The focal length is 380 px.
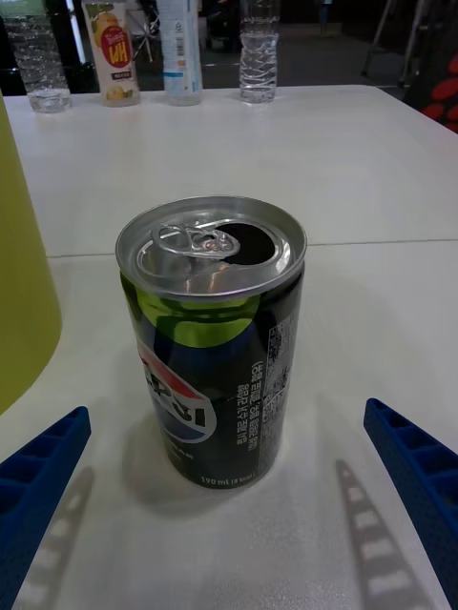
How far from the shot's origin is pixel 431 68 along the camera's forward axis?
647mm

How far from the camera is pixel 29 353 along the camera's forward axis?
0.620 ft

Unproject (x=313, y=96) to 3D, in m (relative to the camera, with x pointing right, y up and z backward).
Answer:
(0.158, 0.378, -0.664)

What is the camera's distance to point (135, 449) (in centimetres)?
16.6

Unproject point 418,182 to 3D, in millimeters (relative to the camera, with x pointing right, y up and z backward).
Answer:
(197, 128, -379)

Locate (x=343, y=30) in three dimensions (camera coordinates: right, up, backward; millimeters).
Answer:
(1470, 3441, -4576)

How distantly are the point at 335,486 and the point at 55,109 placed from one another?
696mm

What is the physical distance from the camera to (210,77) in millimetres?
3448

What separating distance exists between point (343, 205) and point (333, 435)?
0.239 m

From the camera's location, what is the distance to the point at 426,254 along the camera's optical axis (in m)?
0.280

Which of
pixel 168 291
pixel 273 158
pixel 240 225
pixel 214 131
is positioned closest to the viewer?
pixel 168 291

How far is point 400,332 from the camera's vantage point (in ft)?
0.718

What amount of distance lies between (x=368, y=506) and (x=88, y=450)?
120 mm

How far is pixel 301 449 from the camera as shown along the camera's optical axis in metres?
0.165

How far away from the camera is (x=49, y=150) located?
47.8 centimetres

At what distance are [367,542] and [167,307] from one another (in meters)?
0.118

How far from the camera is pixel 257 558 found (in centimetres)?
13.3

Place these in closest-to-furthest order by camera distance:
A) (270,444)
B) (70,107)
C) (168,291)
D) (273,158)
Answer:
(168,291) < (270,444) < (273,158) < (70,107)

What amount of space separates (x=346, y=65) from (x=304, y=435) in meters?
4.615

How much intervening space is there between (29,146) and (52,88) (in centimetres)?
18.9

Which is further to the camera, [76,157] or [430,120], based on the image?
[430,120]

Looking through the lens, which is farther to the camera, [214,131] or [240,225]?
[214,131]

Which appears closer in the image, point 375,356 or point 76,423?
point 76,423
